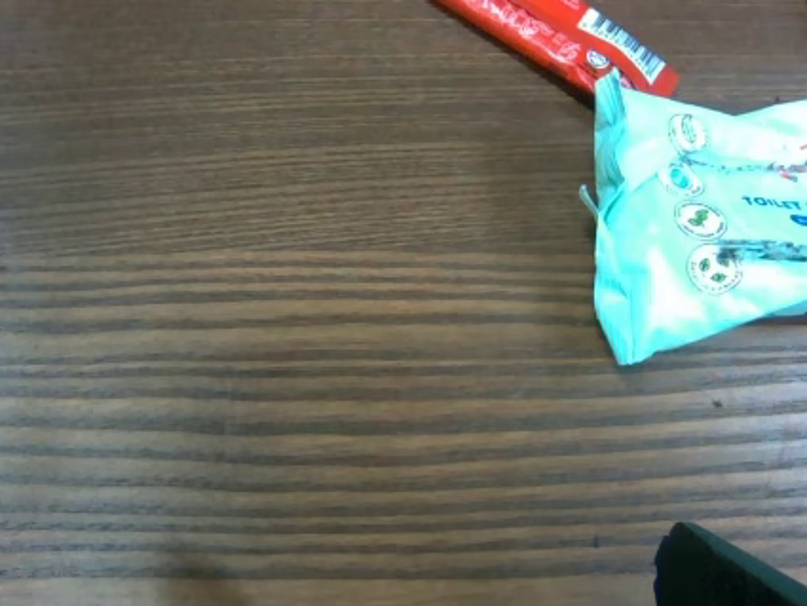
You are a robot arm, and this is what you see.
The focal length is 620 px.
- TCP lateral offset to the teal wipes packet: Right: 12.2 cm.
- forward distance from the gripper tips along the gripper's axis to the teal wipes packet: 10.1 cm.
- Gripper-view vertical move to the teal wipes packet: Up.
